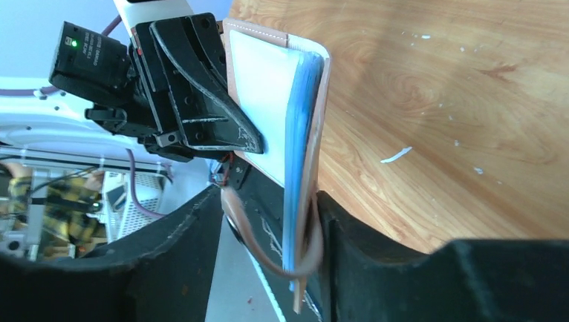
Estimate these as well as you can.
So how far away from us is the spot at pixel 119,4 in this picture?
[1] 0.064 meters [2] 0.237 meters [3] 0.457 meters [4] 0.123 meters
2

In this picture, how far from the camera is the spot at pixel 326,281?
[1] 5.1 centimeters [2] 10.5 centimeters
2

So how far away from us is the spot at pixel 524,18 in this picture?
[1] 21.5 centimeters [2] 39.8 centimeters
1

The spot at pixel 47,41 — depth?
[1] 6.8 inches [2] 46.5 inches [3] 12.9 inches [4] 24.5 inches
4

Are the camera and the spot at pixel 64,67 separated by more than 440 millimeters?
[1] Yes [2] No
2

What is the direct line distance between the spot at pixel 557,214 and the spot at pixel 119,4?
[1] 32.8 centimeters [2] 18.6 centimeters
1

